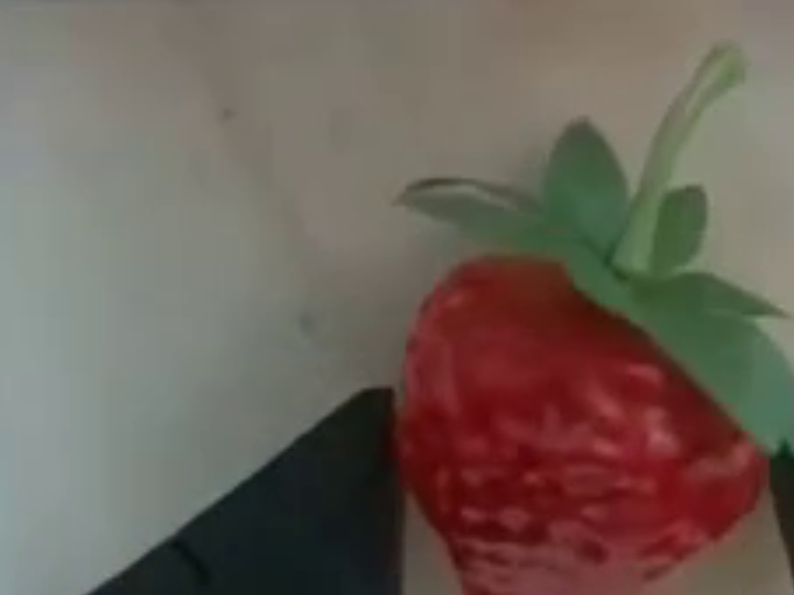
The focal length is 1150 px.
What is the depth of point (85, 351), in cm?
10.7
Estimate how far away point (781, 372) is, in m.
0.093
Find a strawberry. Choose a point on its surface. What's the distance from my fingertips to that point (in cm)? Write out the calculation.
Where the fingertips would meet: at (628, 443), depth: about 10.9 cm
Strawberry: at (599, 383), depth: about 8.9 cm
Forward = object depth - fingertip depth = 8.9 - 10.9 = -2.0 cm
Right of the fingertips: about -0.4 cm
Down from the fingertips: about -0.8 cm
Distance = sqrt(forward^2 + right^2 + down^2) = sqrt((-2.0)^2 + (-0.4)^2 + (-0.8)^2) = 2.2 cm
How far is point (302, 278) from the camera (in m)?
0.108
